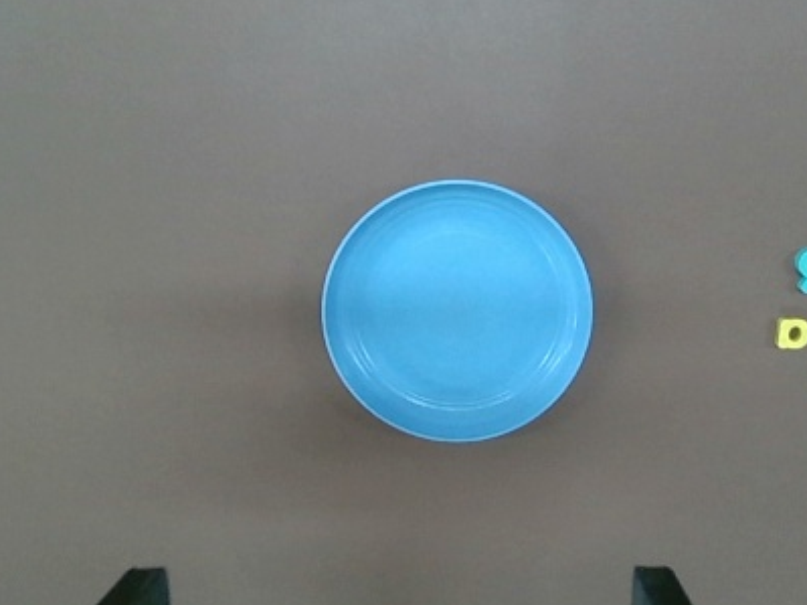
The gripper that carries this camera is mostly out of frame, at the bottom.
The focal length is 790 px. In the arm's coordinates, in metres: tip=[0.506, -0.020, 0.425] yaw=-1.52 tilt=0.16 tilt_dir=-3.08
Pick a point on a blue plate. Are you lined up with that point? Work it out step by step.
Blue plate: at (458, 288)
Spot straight below the gripper: (437, 229)
Error right in the picture ≈ 0.015 m
Error up in the picture ≈ -0.045 m
Picture right, in the arm's axes = (cos(yaw), sin(yaw)) = (cos(-1.52), sin(-1.52)) = (0.051, -0.999)
Picture up, in the arm's axes = (-sin(yaw), cos(yaw)) = (0.999, 0.051)
Move = error right × picture right + error up × picture up = 0.015 × (0.051, -0.999) + (-0.045) × (0.999, 0.051) = (-0.044, -0.017) m
New position = tip + move = (0.506, -0.020) + (-0.044, -0.017) = (0.462, -0.037) m
Distance to move = √((-0.044)² + (-0.017)²) = 0.047 m
Lined up (within 0.02 m)? 0.047 ≥ 0.02, so no
